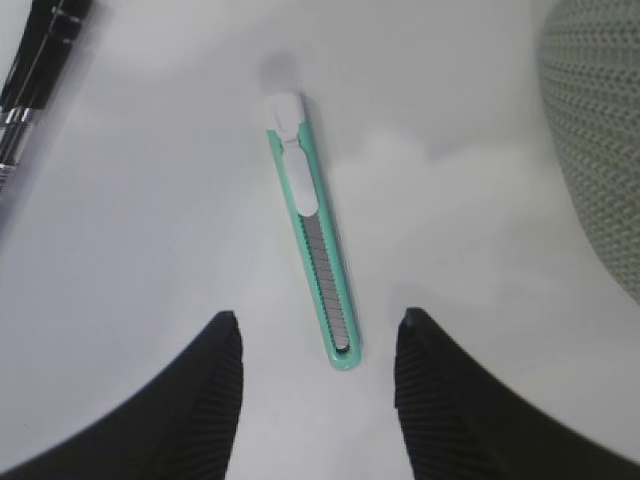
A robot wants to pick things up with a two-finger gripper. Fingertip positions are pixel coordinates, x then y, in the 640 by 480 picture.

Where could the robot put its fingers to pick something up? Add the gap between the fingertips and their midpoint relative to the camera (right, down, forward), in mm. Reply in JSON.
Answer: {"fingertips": [[258, 217], [358, 195]], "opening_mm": 42, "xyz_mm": [-5, -6, 199]}

